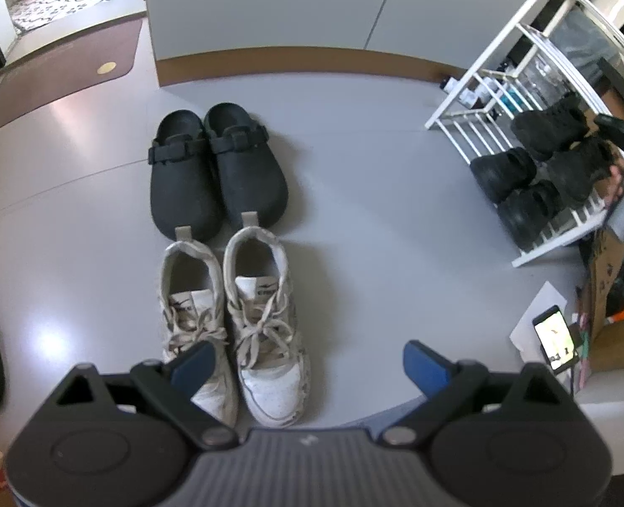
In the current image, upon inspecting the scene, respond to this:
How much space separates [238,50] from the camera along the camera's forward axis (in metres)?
0.589

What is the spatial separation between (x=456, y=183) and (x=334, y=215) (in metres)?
0.342

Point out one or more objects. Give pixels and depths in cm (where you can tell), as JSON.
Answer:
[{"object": "grey floor", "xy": [374, 210], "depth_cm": 60.0}, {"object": "lit phone", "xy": [555, 336], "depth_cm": 54.9}, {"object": "white wire shoe rack", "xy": [475, 114]}]

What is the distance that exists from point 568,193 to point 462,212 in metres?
0.267

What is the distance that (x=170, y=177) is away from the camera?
46.2cm

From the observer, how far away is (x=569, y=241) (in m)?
0.496

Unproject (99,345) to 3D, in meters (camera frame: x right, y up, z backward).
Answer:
(-0.350, -0.147, -0.407)

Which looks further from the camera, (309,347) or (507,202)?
(507,202)

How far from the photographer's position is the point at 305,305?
0.507 meters

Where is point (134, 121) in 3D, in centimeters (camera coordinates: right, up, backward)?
(-39.4, 30.2, -56.7)

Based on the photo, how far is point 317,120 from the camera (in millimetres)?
655

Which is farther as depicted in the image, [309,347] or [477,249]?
[477,249]

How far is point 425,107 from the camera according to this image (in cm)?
76.5

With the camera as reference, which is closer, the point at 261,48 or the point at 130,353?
the point at 130,353

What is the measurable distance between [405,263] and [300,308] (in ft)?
0.726

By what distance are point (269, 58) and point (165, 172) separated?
1.321 feet

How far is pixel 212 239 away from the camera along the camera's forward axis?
0.510 metres

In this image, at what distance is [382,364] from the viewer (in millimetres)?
498
